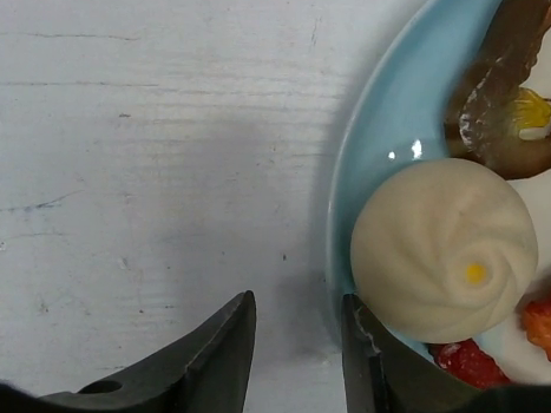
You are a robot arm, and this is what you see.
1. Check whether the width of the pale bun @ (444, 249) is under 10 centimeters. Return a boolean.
true
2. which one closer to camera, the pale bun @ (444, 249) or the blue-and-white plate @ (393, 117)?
That's the pale bun.
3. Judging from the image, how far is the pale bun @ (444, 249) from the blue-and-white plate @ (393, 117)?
49 millimeters
